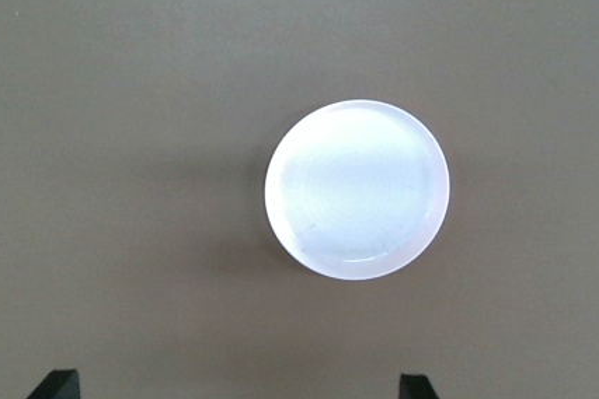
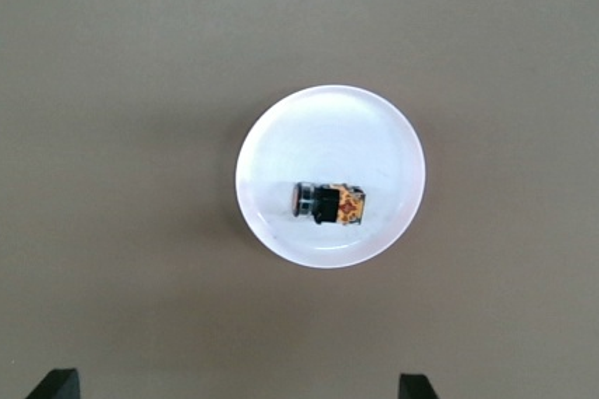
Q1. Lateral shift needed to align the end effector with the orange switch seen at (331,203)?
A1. Around 0.06 m to the right.

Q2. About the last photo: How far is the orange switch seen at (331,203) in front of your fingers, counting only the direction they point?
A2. 0.36 m along the approach axis.

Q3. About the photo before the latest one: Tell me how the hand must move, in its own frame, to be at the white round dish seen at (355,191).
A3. The move is 0.09 m to the right, 0.01 m up and 0.40 m forward.

